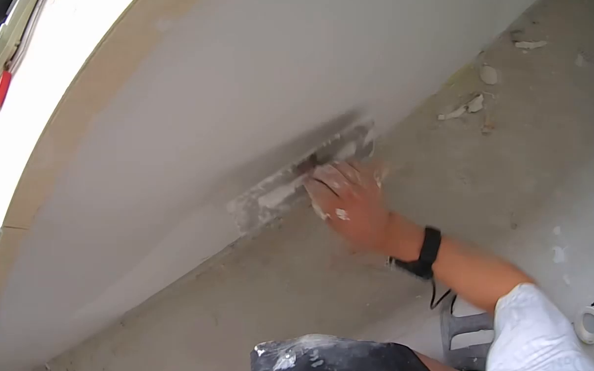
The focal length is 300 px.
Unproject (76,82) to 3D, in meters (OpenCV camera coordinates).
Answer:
(-0.135, -0.064, 0.142)

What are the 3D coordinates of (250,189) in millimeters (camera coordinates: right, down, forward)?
(-57, 5, 368)

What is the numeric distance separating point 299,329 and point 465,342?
363 mm

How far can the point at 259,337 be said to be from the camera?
26.22 inches

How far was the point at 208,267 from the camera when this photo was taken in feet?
2.381

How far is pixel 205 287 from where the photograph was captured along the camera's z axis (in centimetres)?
71.6

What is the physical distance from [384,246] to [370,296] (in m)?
0.249

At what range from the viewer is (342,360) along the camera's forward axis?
0.254 meters

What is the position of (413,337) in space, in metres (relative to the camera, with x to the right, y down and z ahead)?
(0.248, 0.313, 0.537)

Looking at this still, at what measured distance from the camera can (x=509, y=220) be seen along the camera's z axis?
48.7 cm

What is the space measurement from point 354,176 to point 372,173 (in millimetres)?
25

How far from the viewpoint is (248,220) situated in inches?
15.50

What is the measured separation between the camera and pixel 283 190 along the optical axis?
39.8 centimetres

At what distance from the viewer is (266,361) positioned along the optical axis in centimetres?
28.2

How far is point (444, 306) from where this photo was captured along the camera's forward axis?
1.619 feet
